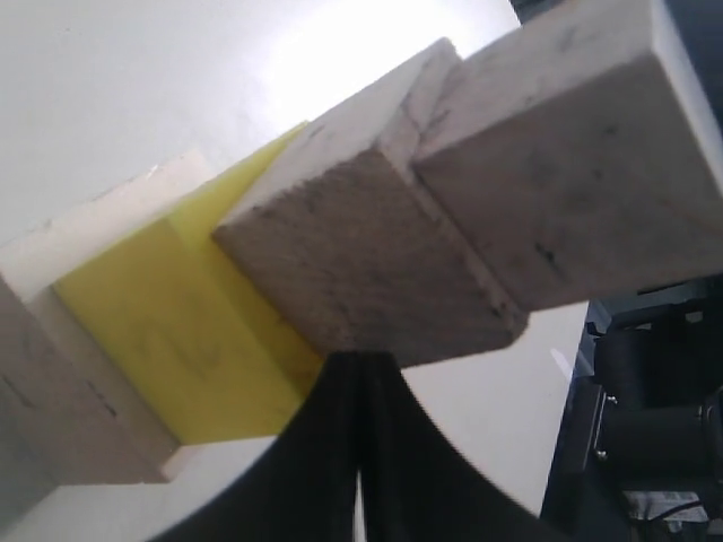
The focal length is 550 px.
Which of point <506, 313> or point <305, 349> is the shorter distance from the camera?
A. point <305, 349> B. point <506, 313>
B
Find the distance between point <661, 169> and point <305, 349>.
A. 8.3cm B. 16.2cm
A
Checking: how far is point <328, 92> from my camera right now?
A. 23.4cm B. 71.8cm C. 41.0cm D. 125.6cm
C
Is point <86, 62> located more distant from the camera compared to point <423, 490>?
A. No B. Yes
B
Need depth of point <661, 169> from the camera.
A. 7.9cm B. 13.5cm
A
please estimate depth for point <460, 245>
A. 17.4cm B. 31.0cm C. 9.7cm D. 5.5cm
C
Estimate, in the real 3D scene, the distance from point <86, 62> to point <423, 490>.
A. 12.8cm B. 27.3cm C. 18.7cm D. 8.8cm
B
